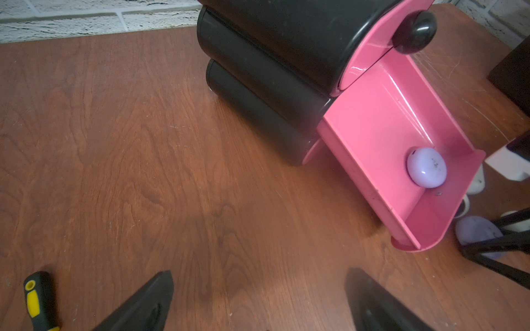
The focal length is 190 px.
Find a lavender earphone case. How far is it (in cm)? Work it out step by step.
Location: (426, 167)
Edges: (426, 147), (426, 188)
Size in pixels = 188 - 147 = 41 px
Physical size ~ 4.8 cm
Depth = focal length * physical size / size in pixels = 190 * 4.8 / 41 = 22.2 cm
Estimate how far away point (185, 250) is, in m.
0.218
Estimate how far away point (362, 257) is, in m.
0.228
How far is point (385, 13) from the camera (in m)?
0.119
